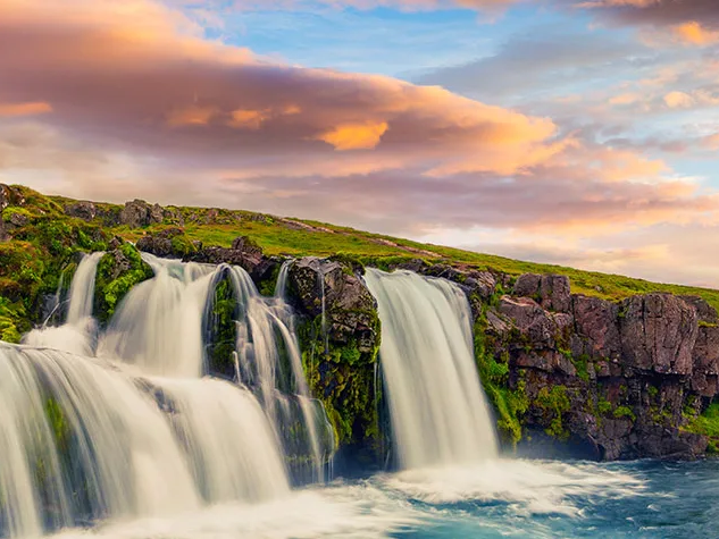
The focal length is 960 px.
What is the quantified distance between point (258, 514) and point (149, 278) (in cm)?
1467

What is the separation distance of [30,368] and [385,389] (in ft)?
69.1

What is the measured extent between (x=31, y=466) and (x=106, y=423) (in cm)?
326

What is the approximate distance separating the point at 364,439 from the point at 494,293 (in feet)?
51.6

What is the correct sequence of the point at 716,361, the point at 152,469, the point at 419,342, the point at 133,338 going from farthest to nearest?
1. the point at 716,361
2. the point at 419,342
3. the point at 133,338
4. the point at 152,469

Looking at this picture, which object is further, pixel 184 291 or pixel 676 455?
pixel 676 455

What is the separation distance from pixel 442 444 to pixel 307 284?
11907 mm

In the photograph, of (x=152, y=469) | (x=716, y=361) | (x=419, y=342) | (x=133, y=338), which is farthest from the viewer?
(x=716, y=361)

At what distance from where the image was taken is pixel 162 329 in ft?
157

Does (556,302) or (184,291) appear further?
(556,302)

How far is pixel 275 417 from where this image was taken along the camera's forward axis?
150ft

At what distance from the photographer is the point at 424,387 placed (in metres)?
55.1

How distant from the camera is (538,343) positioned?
2382 inches

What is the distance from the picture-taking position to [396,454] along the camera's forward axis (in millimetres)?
52916

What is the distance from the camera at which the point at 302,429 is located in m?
46.8

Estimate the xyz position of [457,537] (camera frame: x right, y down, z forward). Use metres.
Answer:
(3.93, 10.45, 37.70)

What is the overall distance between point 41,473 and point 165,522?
453 cm

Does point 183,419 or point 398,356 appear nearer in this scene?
point 183,419

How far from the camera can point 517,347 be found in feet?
197

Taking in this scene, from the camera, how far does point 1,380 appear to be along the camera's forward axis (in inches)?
1398

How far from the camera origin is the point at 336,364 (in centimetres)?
5041

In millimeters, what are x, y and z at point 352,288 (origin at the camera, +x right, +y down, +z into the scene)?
(-34, 981, 51341)

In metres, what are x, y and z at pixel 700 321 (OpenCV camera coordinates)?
(27.24, 4.20, 73.36)
